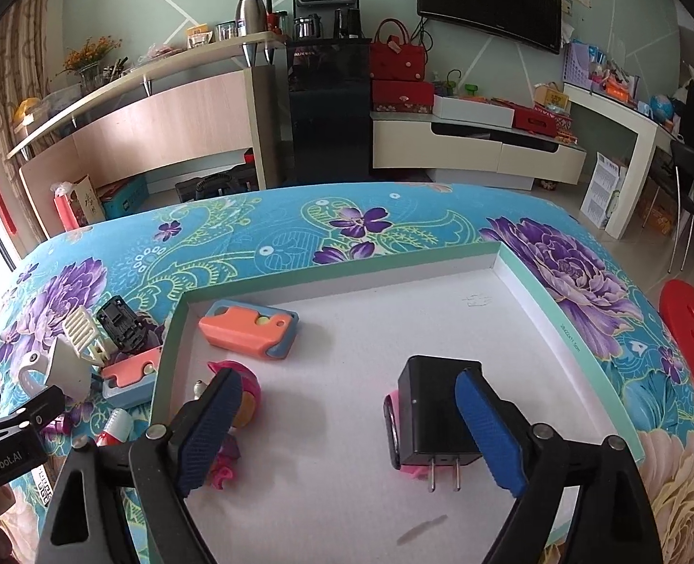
camera to the black charger at [436, 407] distance pls
Tell me briefly. Answer: Maybe 12.3 centimeters.
Estimate how far the white tray at [530, 297] lies from the black charger at [436, 407] in the physical scene. Tell me briefly. Answer: I'd say 15.7 centimeters.
Between the pink watch at [392, 405] and the point at [337, 528], how far is it? Tell me briefly. Answer: Around 7.8 centimeters, point to point.
what is distance between the point at [297, 175] and the point at [210, 202]
Tell me briefly. Answer: 92.0 centimeters or so.
Tell me the distance from the viewpoint to the pink watch at [392, 405]. Tell me briefly. Answer: Around 15.2 centimeters.
The white tray at [530, 297]: less than 50 centimeters from camera? Answer: Yes
